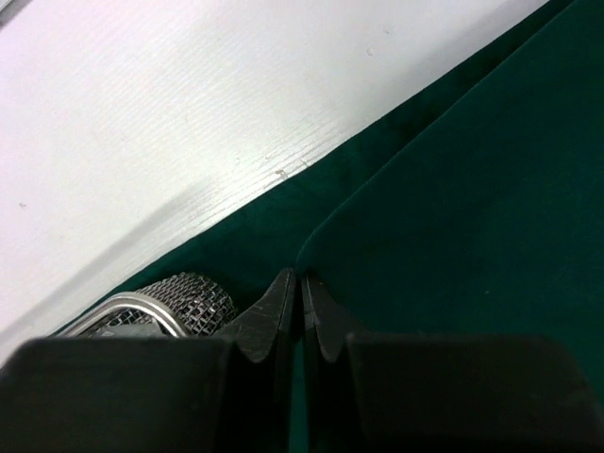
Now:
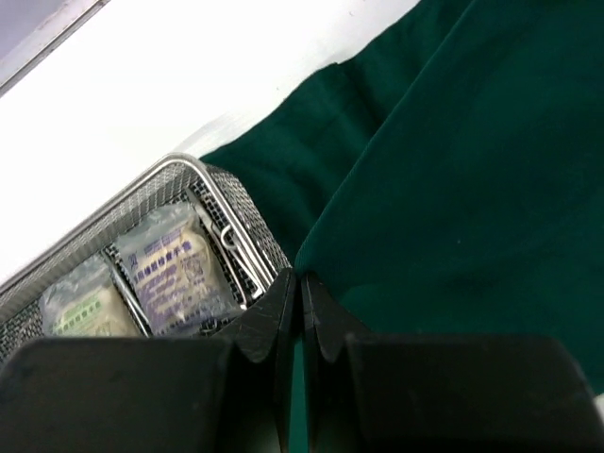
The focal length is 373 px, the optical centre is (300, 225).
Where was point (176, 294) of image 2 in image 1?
hidden
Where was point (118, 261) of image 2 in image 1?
hidden
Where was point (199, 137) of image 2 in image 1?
[162, 219]
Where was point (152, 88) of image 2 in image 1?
[85, 148]
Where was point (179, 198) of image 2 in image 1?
hidden
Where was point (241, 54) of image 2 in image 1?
[210, 104]
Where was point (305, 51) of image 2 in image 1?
[305, 103]
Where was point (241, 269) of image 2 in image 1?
hidden
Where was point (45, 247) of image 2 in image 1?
out of view
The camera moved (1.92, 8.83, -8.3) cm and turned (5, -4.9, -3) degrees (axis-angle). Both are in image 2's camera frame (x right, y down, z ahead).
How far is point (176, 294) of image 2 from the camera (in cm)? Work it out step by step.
Same point in image 1: hidden, so can't triangulate
Depth ~ 31.3 cm
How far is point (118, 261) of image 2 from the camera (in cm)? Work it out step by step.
Same point in image 1: hidden, so can't triangulate
Depth ~ 34.5 cm
